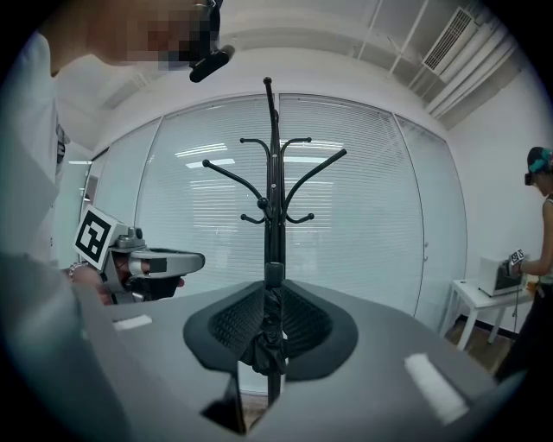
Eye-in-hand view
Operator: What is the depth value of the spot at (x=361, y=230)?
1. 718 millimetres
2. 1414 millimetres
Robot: 1
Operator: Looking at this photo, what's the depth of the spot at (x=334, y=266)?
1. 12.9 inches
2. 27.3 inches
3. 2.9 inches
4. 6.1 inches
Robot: 2
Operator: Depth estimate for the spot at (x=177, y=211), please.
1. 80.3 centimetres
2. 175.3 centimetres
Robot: 1
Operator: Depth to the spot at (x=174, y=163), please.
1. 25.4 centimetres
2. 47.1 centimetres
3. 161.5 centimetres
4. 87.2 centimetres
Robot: 4
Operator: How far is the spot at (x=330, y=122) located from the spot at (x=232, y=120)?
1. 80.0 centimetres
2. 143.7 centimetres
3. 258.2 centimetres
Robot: 1
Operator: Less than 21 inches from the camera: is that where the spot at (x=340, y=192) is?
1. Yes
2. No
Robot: 2
